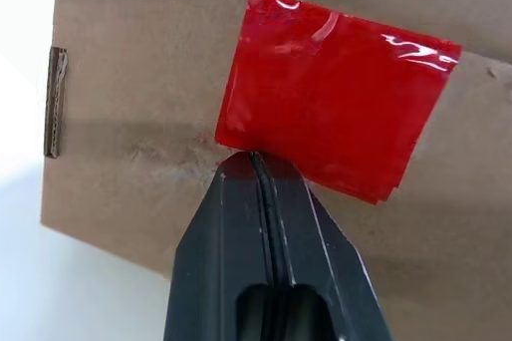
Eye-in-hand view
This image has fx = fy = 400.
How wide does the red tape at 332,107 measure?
Best guess: 4.4 cm.
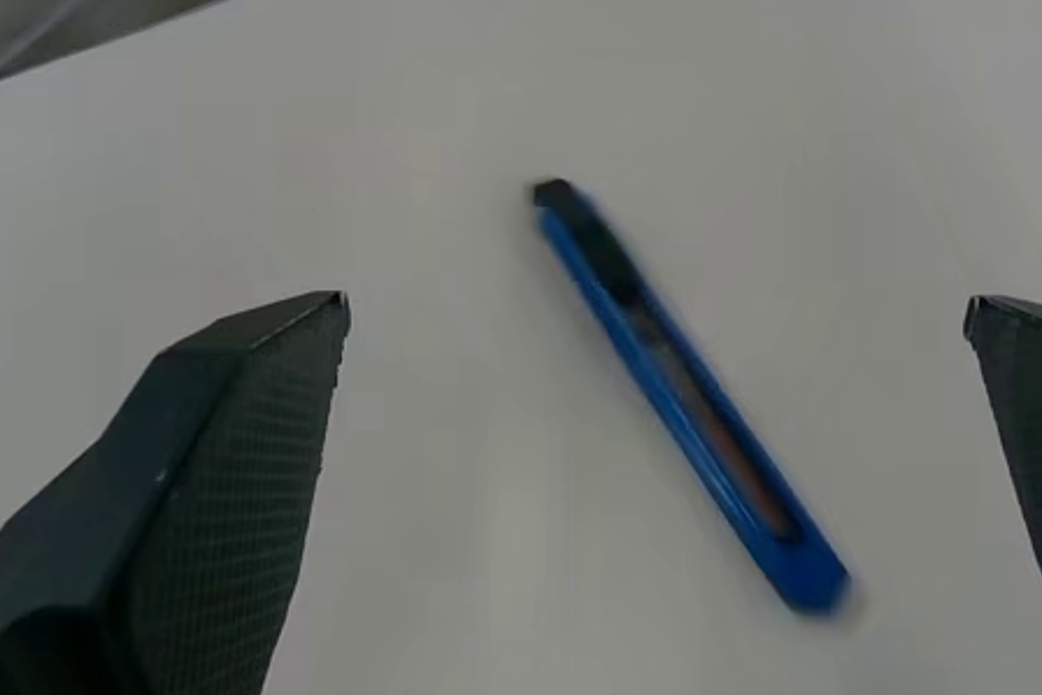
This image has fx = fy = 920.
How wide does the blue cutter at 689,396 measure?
Best guess: 1.4 cm.
